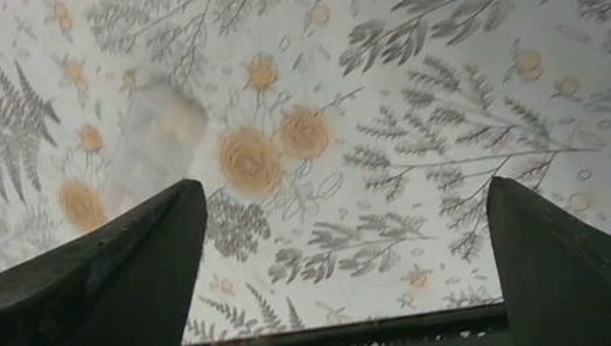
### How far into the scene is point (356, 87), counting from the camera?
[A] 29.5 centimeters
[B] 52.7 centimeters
[A]

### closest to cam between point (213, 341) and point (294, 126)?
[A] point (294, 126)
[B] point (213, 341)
[A]

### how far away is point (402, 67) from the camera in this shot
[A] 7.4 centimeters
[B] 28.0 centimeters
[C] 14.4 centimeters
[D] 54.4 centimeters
[B]

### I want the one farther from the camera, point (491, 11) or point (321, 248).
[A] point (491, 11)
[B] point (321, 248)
[B]

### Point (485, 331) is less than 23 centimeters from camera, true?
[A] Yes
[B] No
[B]

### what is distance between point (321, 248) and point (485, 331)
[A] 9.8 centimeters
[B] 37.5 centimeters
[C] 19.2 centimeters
[A]

